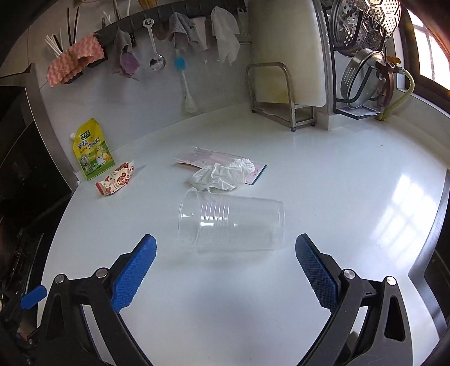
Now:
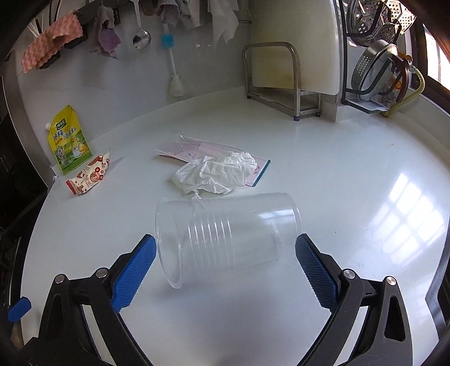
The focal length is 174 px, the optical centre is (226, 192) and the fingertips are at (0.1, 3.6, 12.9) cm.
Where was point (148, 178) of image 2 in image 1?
[169, 181]
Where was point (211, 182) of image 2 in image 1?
[220, 181]
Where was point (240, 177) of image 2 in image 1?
[241, 177]
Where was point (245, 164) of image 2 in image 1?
[245, 167]
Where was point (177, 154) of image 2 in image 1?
[193, 162]
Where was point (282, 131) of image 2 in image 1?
[281, 141]
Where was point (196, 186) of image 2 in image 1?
[208, 185]
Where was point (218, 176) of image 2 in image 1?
[225, 176]
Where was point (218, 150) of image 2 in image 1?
[226, 158]
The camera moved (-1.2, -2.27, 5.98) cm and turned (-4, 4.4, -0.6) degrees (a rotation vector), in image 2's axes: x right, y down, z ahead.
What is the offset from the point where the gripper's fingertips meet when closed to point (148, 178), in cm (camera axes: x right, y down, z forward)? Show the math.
Same point in image 1: (169, 181)
Lens distortion: small
With the camera's turn undone = (169, 181) rotated by (4, -4.4, 0.6) degrees = (154, 168)
Parallax in y = 168 - 178 = -10 px
Pixels from centre = 168 - 192 = -24 px
Depth = (focal length * move down - pixels from centre * move ahead) / parallax = (174 * (-2.27) - (-24) * 5.98) / (-10) = (-394.98 - (-143.52)) / (-10) = -251.46 / (-10) = 25.1 cm
Right of the camera ≈ -12.1 cm
Down from the camera ≈ -2.1 cm
Offset = (right, down, depth) - fingertips = (-12.1, -2.1, 25.1) - (0.1, 3.6, 12.9) = (-12.2, -5.7, 12.2) cm
Is that point where the fingertips would close? no
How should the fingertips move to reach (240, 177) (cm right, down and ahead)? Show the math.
Same point in image 1: (241, 177)
Lens distortion: small
With the camera's turn undone = (241, 177) rotated by (4, -4.4, 0.6) degrees = (228, 165)
Parallax in x = 228 - 240 = -12 px
Pixels from centre = 228 - 226 = 2 px
Depth = (focal length * move right - pixels from centre * move ahead) / parallax = (174 * (-1.2) - 2 * 5.98) / (-12) = (-208.8 - 11.96) / (-12) = -220.76 / (-12) = 18.4 cm
Right of the camera = (x - centre x) * depth / focal length = (240 - 226) * 18.4 / 174 = 1.5 cm
Down from the camera = (y - centre y) * depth / focal length = (177 - 192) * 18.4 / 174 = -1.6 cm
Offset = (right, down, depth) - fingertips = (1.5, -1.6, 18.4) - (0.1, 3.6, 12.9) = (1.4, -5.2, 5.5) cm
Is that point where the fingertips would close? no
